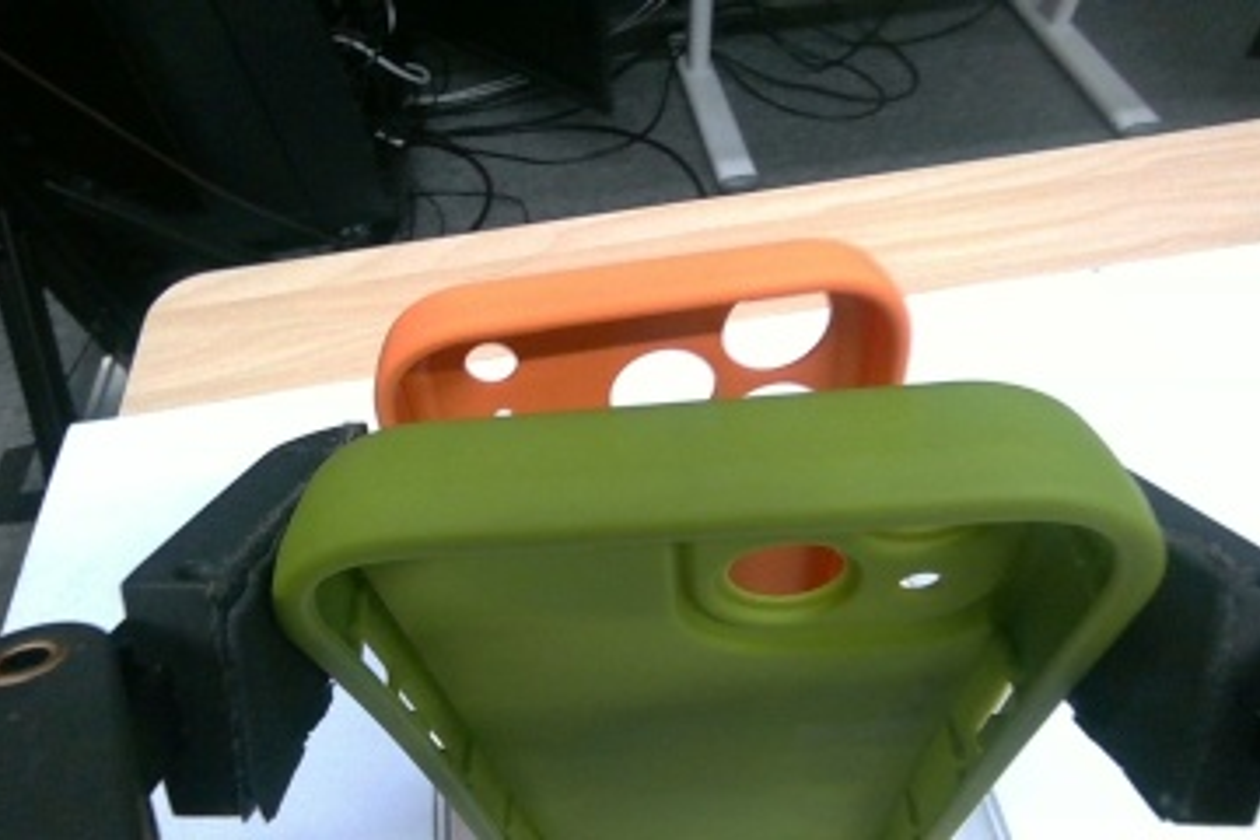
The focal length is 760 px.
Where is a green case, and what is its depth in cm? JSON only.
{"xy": [715, 621], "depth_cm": 8.5}
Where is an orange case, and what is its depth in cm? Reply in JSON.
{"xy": [586, 320], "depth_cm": 9.8}
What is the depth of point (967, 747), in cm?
9.2
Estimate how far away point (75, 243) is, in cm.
103.7
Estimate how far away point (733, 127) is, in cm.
142.3
